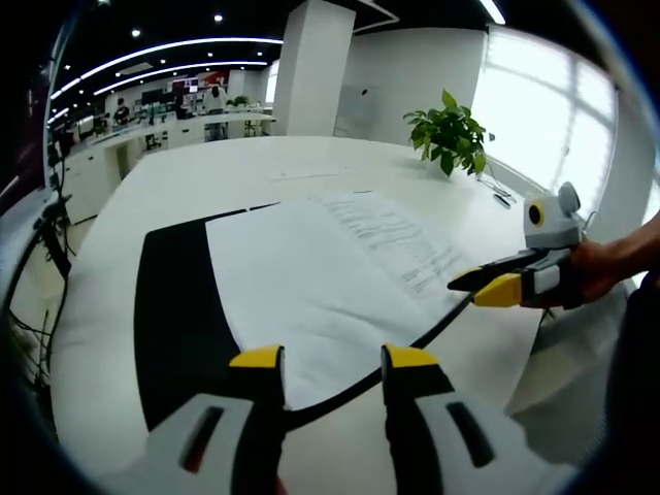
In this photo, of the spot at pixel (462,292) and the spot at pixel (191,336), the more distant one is the spot at pixel (462,292).
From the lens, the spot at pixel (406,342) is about 184 millimeters away.
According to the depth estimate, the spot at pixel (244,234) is 289 millimeters from the camera.
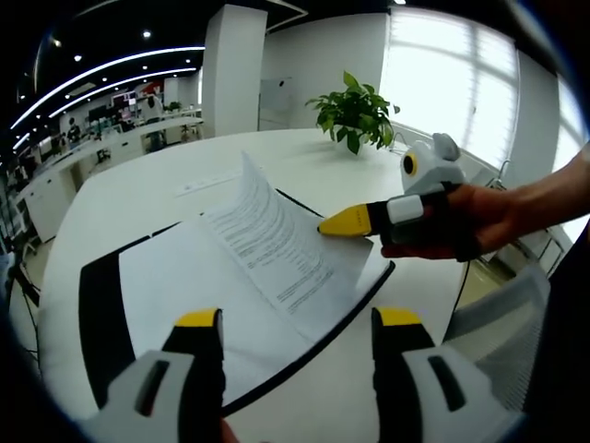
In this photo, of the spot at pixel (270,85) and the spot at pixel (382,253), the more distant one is the spot at pixel (270,85).
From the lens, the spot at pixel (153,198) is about 391 millimeters away.
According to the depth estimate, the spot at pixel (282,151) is 747 millimeters from the camera.
